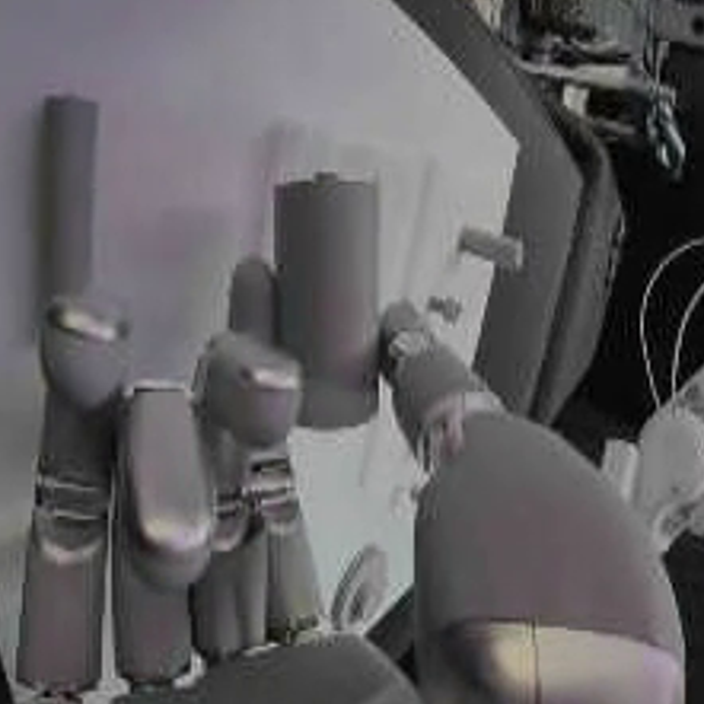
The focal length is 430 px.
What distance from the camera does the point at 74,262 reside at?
95mm

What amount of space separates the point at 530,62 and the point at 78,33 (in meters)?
1.33

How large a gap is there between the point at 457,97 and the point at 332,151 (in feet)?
0.42

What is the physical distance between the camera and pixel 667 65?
2.990 ft

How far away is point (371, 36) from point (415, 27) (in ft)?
0.13

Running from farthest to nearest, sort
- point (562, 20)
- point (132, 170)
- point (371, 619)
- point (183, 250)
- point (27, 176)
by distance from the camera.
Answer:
point (562, 20) > point (371, 619) > point (183, 250) > point (132, 170) > point (27, 176)

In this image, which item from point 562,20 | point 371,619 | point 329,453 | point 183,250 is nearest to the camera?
point 183,250

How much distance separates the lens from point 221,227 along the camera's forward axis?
0.15 metres

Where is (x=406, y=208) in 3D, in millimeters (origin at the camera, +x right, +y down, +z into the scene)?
(30, -64, 234)

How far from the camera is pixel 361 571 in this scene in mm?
297

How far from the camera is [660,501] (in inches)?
12.94

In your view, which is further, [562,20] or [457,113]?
[562,20]

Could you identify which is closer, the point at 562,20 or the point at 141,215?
the point at 141,215

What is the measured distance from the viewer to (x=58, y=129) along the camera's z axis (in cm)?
8.6

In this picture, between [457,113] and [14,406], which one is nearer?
[14,406]

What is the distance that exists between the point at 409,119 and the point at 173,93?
134 millimetres

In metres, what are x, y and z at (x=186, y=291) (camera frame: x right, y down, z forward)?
(-0.058, -0.018, 0.144)

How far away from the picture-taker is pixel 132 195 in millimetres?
119

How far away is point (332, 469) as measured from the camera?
0.811 feet

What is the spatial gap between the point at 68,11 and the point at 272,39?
0.07 m

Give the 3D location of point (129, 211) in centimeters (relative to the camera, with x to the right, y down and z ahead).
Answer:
(-6.8, -3.6, 12.0)

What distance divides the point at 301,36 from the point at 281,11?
12 millimetres

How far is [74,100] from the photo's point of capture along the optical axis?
0.281 ft
